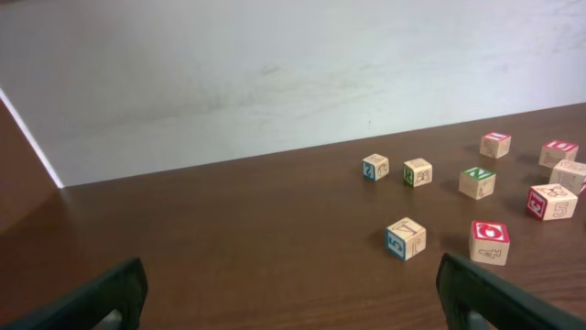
> From which side should air be blown at the pale wooden block at <406, 232> to move it away from the photo's middle, right or left? Return JSON.
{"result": "left"}
> Sweeping left in the camera image, does the gripper travel away from or toward the pale wooden block at <406, 232>? Return JSON.
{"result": "away from"}
> If your eyes travel down the frame, which of the butterfly cube at <477, 178> or the pale wooden block at <406, 232> is the final one they meet? Return JSON.
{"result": "the pale wooden block"}
